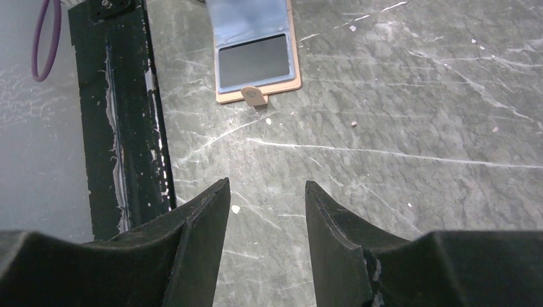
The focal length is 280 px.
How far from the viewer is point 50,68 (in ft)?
1.379

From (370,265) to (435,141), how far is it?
10.61 inches

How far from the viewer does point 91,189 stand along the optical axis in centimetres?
36.3

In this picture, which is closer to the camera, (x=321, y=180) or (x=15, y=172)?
(x=321, y=180)

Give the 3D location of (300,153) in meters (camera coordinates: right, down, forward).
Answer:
(0.027, 0.001, 0.306)

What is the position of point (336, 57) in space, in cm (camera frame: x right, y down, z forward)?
(6.8, -10.7, 31.3)

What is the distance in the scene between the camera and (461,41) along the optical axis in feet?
0.928

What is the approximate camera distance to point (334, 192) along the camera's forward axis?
0.290 m

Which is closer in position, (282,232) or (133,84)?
(282,232)

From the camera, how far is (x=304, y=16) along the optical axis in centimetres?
33.1

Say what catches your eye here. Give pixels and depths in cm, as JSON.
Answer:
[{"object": "black rail", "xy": [121, 114], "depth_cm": 37.4}]

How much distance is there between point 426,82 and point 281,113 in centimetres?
15.5

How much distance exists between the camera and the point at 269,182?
1.015 feet

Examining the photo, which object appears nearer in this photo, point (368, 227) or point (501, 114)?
point (368, 227)

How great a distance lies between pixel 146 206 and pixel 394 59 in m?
0.336

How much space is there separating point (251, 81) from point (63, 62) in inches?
12.11

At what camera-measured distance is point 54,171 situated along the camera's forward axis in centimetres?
38.6

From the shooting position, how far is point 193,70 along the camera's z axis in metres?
0.359
